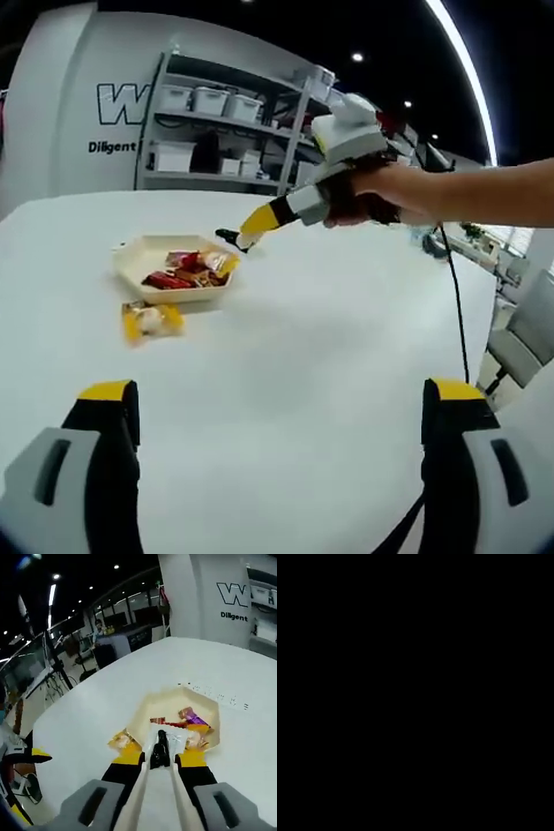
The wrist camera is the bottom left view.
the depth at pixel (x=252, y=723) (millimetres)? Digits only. 199
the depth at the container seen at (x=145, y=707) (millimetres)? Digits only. 325
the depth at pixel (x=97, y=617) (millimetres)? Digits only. 4653
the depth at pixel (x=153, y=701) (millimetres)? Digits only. 338
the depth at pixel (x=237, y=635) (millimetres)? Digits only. 1548
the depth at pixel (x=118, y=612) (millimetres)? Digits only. 3979
